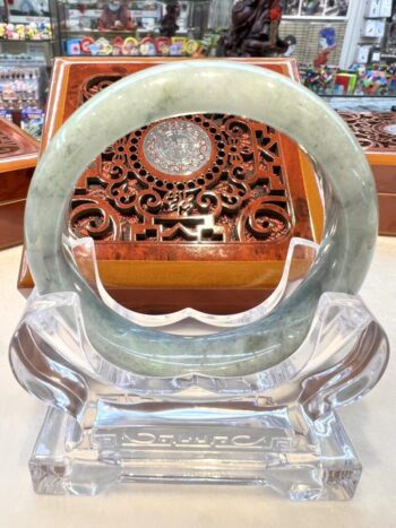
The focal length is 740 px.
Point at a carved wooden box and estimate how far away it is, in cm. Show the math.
Position in the image: (187, 199)
Opposite edges: (49, 115), (284, 258)
Span in the image = √((284 − 49)² + (258 − 115)²) = 275 px
Physical span ≈ 8.1 cm
Depth = focal length × physical span ÷ span in the image = 740 × 8.1 ÷ 275 = 21.8 cm
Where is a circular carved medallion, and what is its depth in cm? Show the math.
Position in the image: (177, 147)
Opposite edges: (144, 144), (211, 150)
Span in the image = √((211 − 144)² + (150 − 144)²) = 67 px
Physical span ≈ 2.0 cm
Depth = focal length × physical span ÷ span in the image = 740 × 2.0 ÷ 67 = 22.1 cm
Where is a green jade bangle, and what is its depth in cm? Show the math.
Position in the image: (181, 101)
Opposite edges: (25, 236), (371, 189)
Span in the image = √((371 − 25)² + (236 − 189)²) = 349 px
Physical span ≈ 7.4 cm
Depth = focal length × physical span ÷ span in the image = 740 × 7.4 ÷ 349 = 15.7 cm
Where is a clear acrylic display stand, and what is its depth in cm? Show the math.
Position in the image: (197, 405)
Opposite edges: (34, 395), (377, 381)
Span in the image = √((377 − 34)² + (395 − 381)²) = 343 px
Physical span ≈ 7.8 cm
Depth = focal length × physical span ÷ span in the image = 740 × 7.8 ÷ 343 = 16.8 cm
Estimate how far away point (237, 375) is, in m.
0.168
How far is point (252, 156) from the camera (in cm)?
23.0
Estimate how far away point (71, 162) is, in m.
0.154
